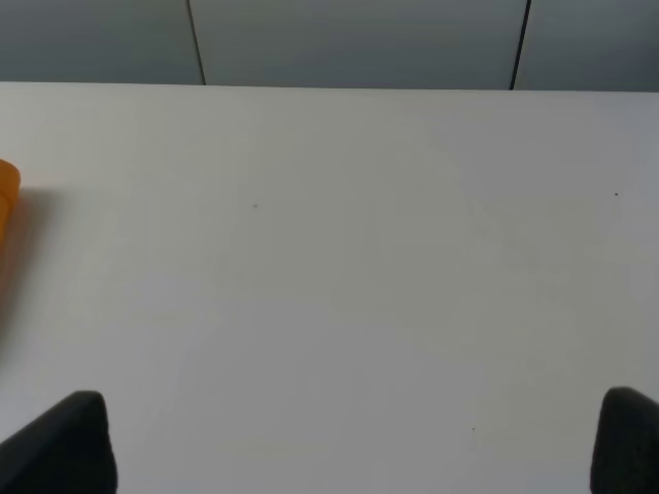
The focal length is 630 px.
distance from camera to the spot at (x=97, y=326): 15.5 inches
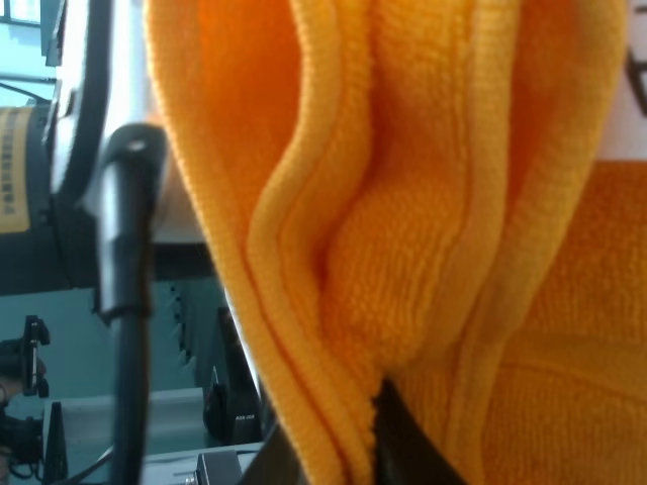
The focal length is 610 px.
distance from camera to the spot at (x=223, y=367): 42.8 inches
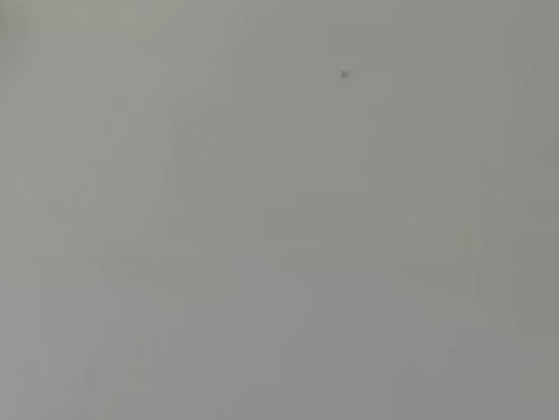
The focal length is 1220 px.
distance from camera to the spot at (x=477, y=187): 16.2 inches
